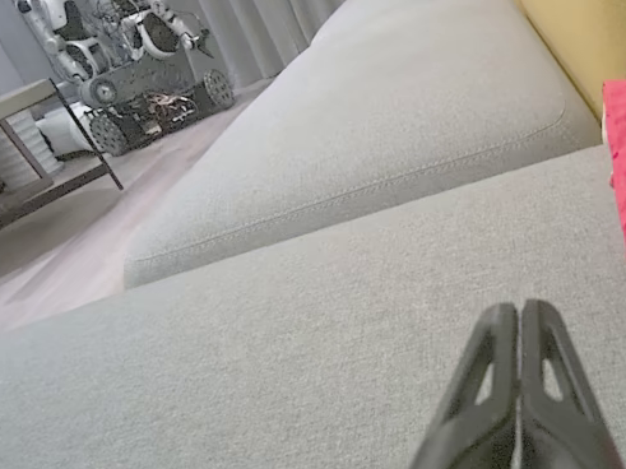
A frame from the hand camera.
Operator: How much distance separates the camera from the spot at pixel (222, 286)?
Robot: around 465 mm
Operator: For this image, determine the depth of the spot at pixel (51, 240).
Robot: around 2511 mm
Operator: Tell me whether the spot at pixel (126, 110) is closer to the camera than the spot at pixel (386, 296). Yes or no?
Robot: no
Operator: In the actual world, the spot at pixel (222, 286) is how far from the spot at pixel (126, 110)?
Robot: around 3209 mm
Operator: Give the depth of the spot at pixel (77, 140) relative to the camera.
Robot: around 3742 mm
